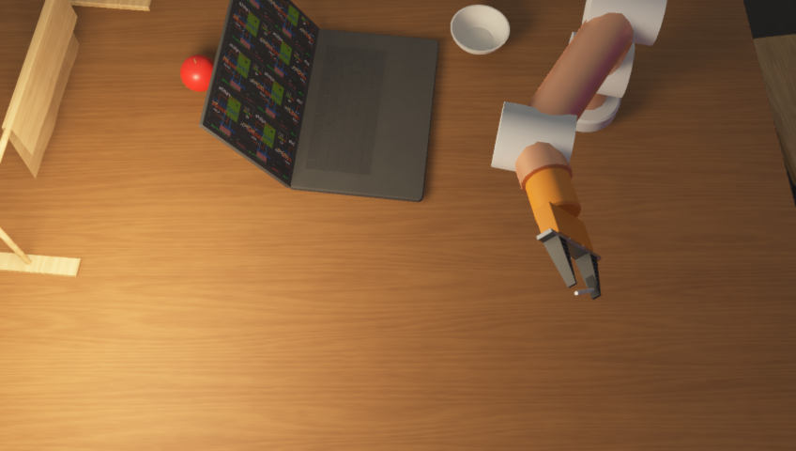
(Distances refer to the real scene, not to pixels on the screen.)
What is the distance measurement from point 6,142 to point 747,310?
117.2cm

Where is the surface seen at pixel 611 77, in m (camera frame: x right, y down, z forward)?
(0.348, -0.241, 1.377)

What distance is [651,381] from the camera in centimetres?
129.9

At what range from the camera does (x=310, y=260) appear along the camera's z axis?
1380mm

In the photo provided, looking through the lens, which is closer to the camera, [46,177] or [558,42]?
[46,177]

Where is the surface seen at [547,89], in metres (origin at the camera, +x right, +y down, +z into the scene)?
(0.208, -0.188, 1.172)

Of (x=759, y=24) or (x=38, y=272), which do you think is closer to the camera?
(x=38, y=272)

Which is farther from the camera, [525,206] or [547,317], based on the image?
[525,206]

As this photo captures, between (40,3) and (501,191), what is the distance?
946 mm

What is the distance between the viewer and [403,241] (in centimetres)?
139.8

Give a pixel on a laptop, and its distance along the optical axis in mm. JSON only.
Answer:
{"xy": [322, 102], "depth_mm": 1501}

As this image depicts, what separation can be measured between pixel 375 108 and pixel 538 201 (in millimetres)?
482

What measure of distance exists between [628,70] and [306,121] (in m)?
0.551

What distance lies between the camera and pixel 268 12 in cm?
145.6

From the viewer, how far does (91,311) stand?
4.386 feet

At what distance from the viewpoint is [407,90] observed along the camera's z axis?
1.516 m

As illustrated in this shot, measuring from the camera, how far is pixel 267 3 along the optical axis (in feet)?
4.784

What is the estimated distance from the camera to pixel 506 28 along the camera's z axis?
1557mm
